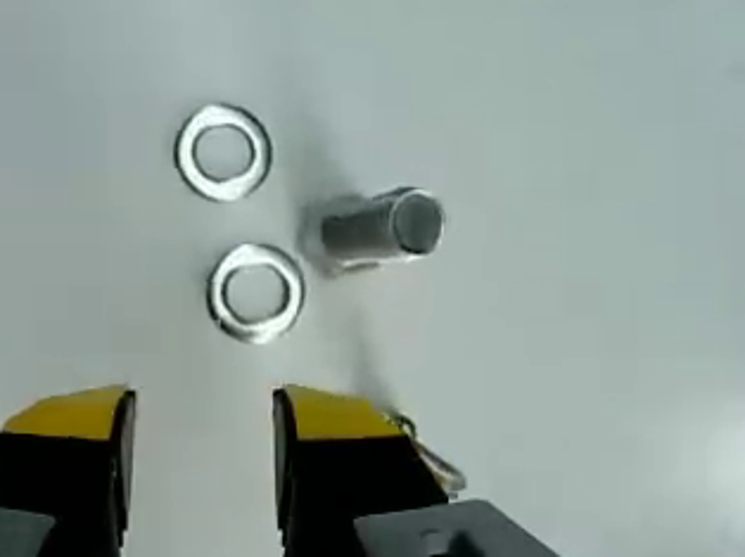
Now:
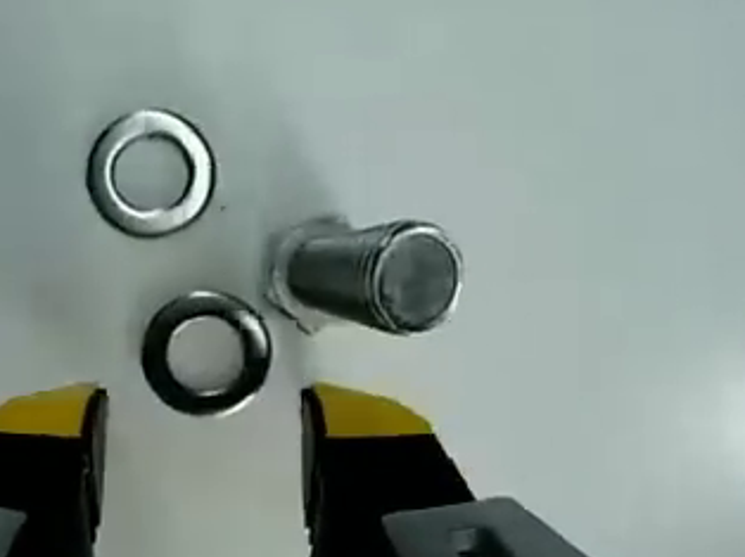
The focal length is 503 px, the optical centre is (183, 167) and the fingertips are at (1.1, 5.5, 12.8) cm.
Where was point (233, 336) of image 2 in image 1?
[276, 278]
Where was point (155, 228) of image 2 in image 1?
[222, 195]
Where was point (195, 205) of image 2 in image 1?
[254, 179]
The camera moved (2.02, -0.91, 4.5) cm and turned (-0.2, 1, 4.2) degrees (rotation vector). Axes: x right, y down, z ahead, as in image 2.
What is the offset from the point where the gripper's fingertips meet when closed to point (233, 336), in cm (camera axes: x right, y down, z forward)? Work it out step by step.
In image 1: (276, 278)
Lens distortion: small
With the camera's turn undone = (276, 278) rotated by (0.2, -1, -4.2) degrees = (275, 269)
Disparity in y = 269 - 336 = -67 px
Pixels from centre = 269 - 167 = 102 px
Depth = (focal length * move down - pixels from centre * move ahead) / disparity = (503 * (-0.91) - 102 * 4.5) / (-67) = (-457.73 - 459) / (-67) = -916.73 / (-67) = 13.7 cm
Right of the camera ≈ 1.4 cm
Down from the camera ≈ 4.8 cm
Offset = (right, down, depth) - fingertips = (1.4, 4.8, 13.7) - (1.1, 5.5, 12.8) = (0.3, -0.7, 0.9) cm
Between the fingers? maybe
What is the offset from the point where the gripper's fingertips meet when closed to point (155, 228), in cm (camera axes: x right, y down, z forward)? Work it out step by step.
In image 1: (222, 195)
Lens distortion: small
With the camera's turn undone = (222, 195) rotated by (0.2, -1, -4.2) degrees = (215, 191)
Disparity in x = 215 - 155 = 60 px
Pixels from centre = 215 - 183 = 32 px
Depth = (focal length * move right - pixels from centre * move ahead) / disparity = (503 * 2.02 - 32 * 4.5) / 60 = (1016.06 - 144) / 60 = 872.06 / 60 = 14.5 cm
Right of the camera = (x - centre x) * depth / focal length = (155 - 183) * 14.5 / 503 = -0.8 cm
Down from the camera = (y - centre y) * depth / focal length = (228 - 167) * 14.5 / 503 = 1.8 cm
Offset = (right, down, depth) - fingertips = (-0.8, 1.8, 14.5) - (1.1, 5.5, 12.8) = (-1.9, -3.7, 1.7) cm
Between the fingers? no
